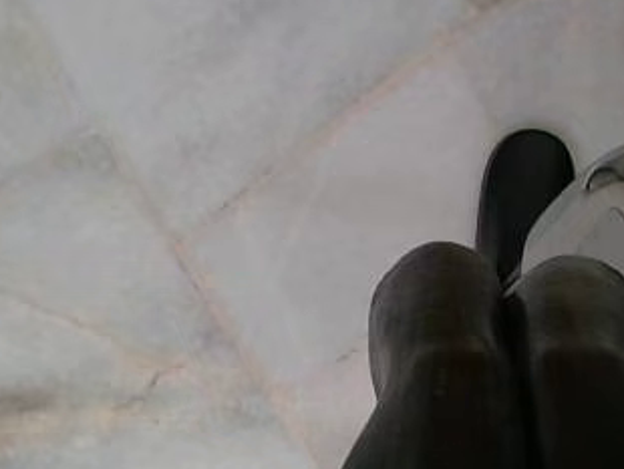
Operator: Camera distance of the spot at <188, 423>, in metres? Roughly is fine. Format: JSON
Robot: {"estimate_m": 0.66}
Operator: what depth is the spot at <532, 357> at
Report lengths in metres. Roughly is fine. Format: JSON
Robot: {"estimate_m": 0.07}
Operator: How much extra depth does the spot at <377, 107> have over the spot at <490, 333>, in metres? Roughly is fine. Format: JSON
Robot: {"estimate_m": 0.53}
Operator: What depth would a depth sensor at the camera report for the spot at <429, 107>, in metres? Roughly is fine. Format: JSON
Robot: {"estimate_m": 0.60}
